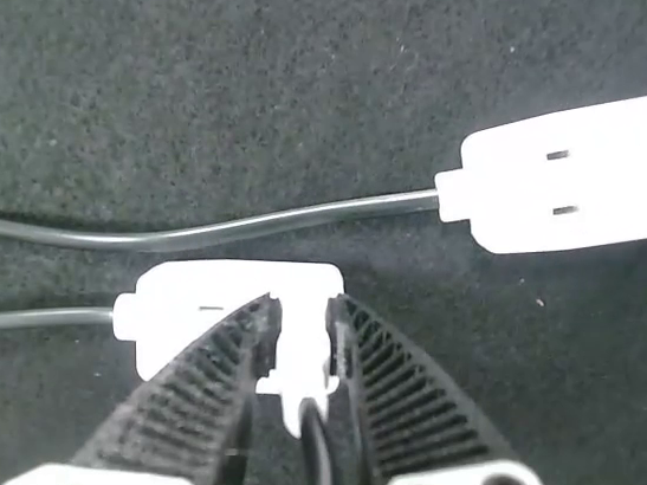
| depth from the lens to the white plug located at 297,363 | 125 millimetres |
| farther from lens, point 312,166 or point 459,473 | point 312,166 |
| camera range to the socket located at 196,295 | 146 millimetres |
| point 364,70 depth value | 140 millimetres |
